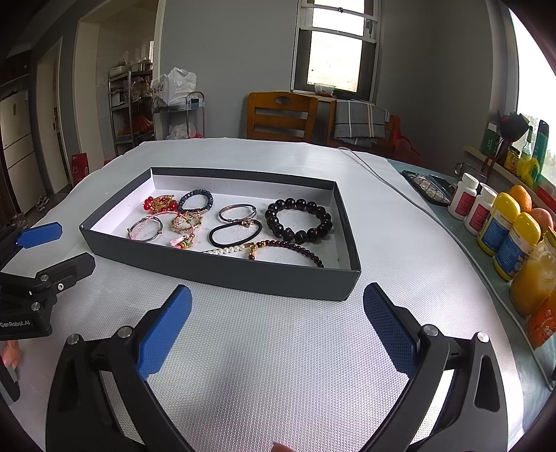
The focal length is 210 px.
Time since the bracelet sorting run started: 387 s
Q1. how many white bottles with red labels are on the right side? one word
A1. Two

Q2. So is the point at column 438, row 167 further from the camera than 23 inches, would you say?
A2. yes

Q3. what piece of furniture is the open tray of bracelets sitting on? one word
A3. Table

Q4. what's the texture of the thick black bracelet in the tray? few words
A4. Chunky round beads

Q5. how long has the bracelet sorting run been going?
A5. It has been going for 387 s.

